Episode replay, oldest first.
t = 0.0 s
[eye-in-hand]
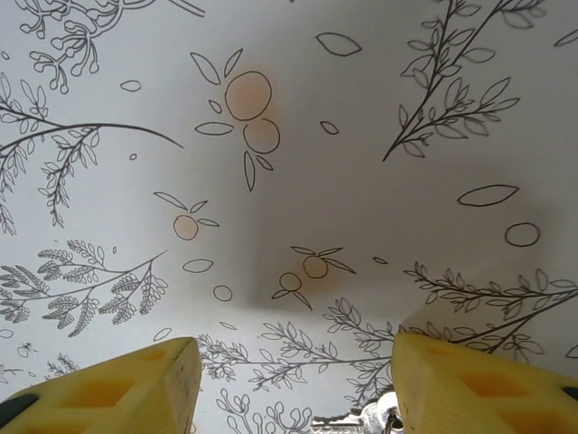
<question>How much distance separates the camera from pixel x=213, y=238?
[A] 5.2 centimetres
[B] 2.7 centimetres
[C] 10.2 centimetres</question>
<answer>[C] 10.2 centimetres</answer>
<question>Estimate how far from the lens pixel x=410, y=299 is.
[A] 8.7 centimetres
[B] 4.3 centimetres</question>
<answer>[A] 8.7 centimetres</answer>
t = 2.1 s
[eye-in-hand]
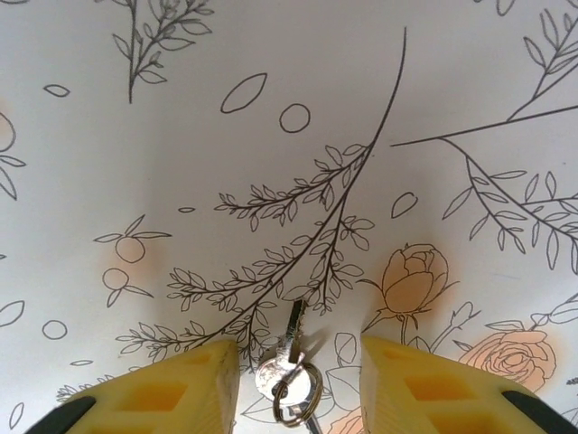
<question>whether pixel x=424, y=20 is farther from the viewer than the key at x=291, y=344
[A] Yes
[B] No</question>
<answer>[B] No</answer>
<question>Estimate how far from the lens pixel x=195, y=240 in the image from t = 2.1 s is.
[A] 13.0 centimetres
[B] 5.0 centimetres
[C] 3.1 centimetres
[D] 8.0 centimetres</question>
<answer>[D] 8.0 centimetres</answer>
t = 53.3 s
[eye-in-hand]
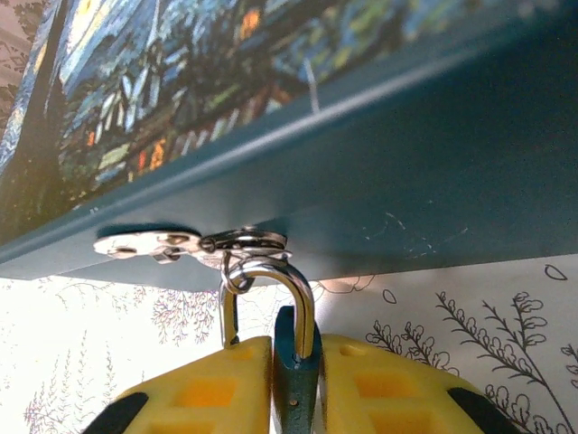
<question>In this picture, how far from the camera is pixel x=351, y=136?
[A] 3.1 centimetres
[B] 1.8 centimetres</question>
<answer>[A] 3.1 centimetres</answer>
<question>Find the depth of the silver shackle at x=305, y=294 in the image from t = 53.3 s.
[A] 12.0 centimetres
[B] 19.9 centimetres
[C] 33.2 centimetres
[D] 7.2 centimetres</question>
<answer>[D] 7.2 centimetres</answer>
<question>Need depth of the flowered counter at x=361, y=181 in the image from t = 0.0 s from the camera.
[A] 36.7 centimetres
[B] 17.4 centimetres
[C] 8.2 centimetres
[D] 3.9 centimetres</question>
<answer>[C] 8.2 centimetres</answer>
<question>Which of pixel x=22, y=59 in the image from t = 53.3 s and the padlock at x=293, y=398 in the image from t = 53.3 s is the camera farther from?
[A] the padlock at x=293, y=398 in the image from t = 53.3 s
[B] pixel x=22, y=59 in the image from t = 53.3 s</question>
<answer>[B] pixel x=22, y=59 in the image from t = 53.3 s</answer>
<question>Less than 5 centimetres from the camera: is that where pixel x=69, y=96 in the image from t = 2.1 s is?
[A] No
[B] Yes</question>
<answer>[A] No</answer>
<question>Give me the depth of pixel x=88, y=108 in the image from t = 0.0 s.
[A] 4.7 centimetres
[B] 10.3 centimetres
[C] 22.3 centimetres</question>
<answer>[B] 10.3 centimetres</answer>
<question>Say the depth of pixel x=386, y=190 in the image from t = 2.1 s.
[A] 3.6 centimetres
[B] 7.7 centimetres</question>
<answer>[B] 7.7 centimetres</answer>
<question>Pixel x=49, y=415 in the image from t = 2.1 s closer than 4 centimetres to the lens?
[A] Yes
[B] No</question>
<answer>[B] No</answer>
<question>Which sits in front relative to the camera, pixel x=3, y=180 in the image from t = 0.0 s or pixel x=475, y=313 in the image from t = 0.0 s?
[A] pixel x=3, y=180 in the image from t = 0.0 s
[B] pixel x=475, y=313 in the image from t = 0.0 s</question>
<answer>[B] pixel x=475, y=313 in the image from t = 0.0 s</answer>
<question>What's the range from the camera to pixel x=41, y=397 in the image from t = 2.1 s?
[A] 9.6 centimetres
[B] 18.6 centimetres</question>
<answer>[A] 9.6 centimetres</answer>
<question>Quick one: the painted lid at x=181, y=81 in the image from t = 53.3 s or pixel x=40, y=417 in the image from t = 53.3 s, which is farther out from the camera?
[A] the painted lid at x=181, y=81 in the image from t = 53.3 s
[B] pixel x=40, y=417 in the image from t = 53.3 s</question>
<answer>[B] pixel x=40, y=417 in the image from t = 53.3 s</answer>
